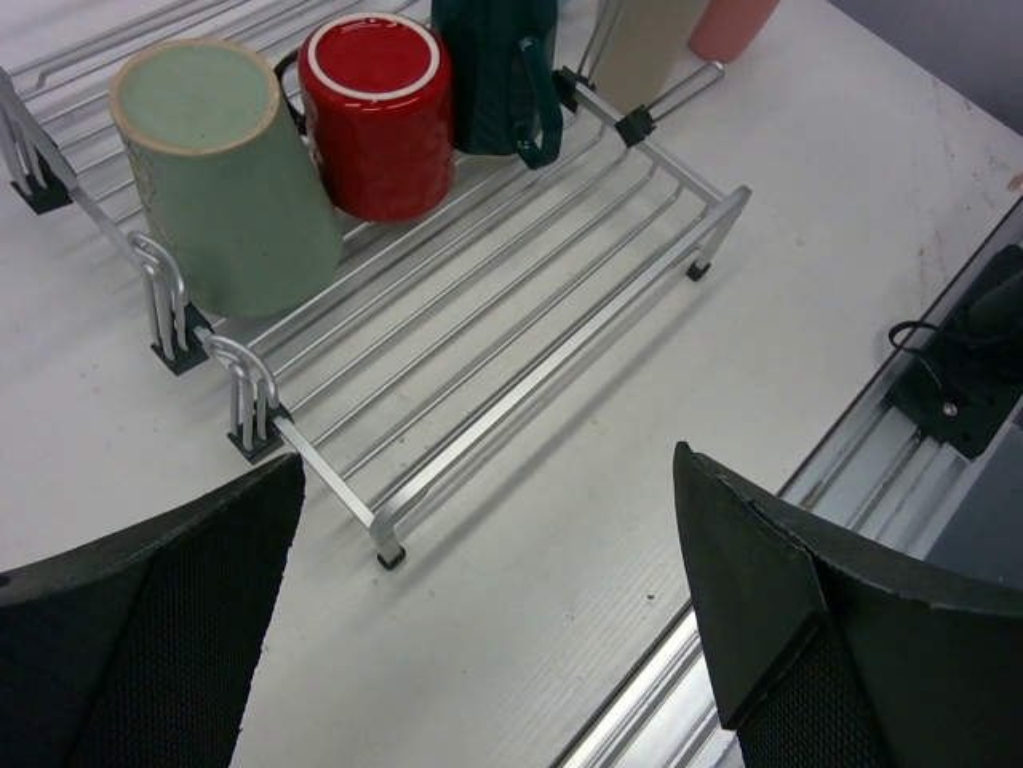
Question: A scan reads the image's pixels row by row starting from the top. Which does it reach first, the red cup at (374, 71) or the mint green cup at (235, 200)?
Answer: the red cup

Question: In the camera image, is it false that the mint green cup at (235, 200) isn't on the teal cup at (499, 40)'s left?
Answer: yes

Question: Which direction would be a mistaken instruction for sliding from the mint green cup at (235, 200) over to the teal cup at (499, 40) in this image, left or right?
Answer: left

